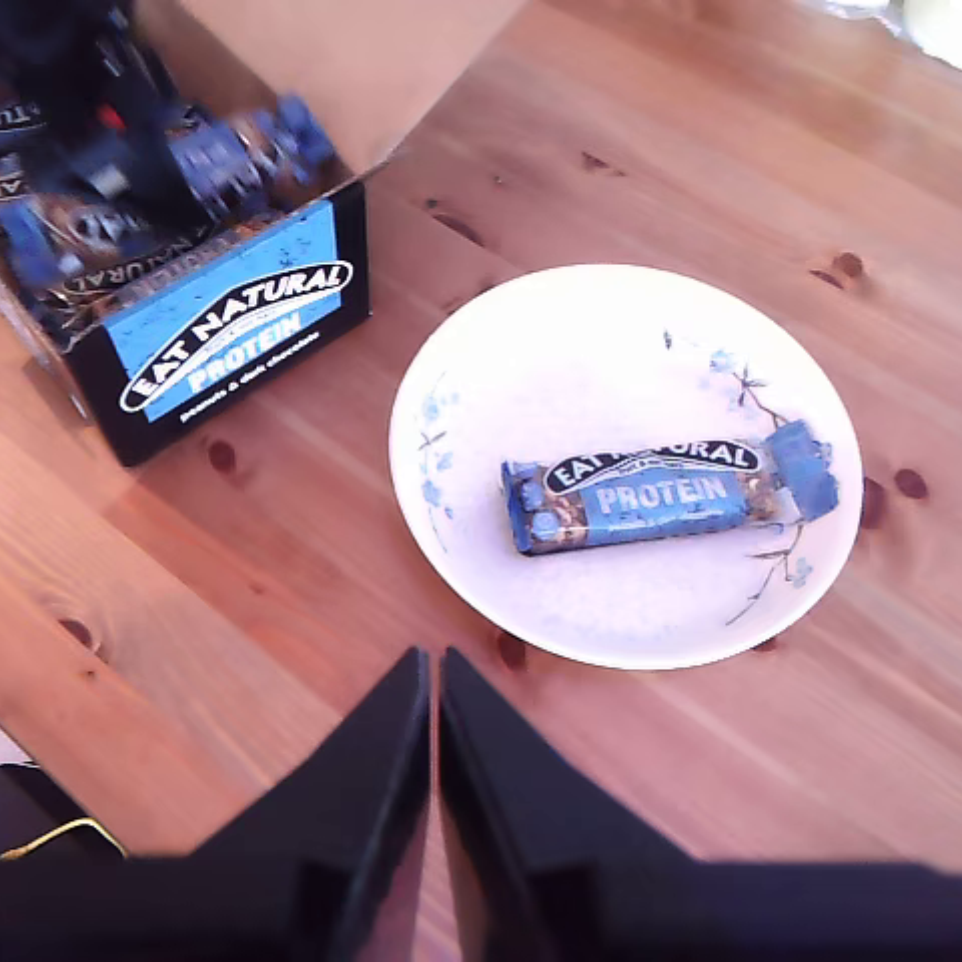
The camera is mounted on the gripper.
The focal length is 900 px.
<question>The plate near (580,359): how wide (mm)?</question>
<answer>193 millimetres</answer>
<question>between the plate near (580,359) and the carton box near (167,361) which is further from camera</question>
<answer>the plate</answer>
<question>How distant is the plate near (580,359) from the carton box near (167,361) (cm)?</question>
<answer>19.0 centimetres</answer>
